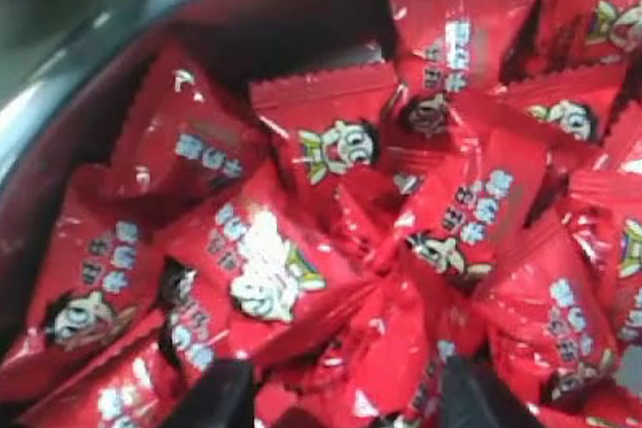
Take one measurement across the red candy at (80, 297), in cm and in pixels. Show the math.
Real size ≈ 1.8 cm
Edge pixels: (40, 281), (134, 318)
Size in the image = √((134 − 40)² + (318 − 281)²) = 101 px
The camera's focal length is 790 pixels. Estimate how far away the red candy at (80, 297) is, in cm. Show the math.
Distance = focal length × real size / size in the image = 790 × 1.8 / 101 = 14.1 cm
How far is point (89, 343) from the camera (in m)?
0.148
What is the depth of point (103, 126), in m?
0.142
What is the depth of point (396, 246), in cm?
14.3
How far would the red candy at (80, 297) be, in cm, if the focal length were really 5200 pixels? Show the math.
Distance = focal length × real size / size in the image = 5200 × 1.8 / 101 = 92.7 cm
